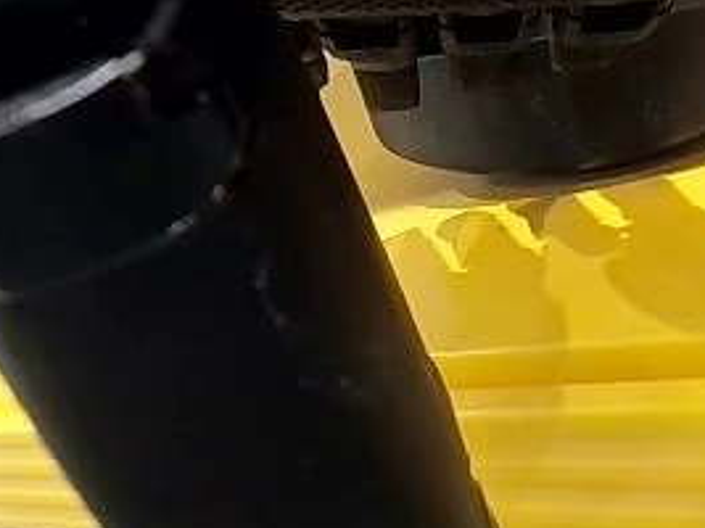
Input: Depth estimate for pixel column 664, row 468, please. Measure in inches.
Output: Roughly 5.3 in from the viewpoint.
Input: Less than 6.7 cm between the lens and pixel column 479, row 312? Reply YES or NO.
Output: NO
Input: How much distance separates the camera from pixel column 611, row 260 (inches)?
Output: Close to 6.4 in.
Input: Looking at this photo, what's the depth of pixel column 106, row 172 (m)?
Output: Roughly 0.052 m from the viewpoint.
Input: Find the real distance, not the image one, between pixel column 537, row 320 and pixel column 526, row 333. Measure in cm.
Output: Around 0.4 cm.
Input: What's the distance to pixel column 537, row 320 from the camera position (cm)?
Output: Roughly 15.5 cm.
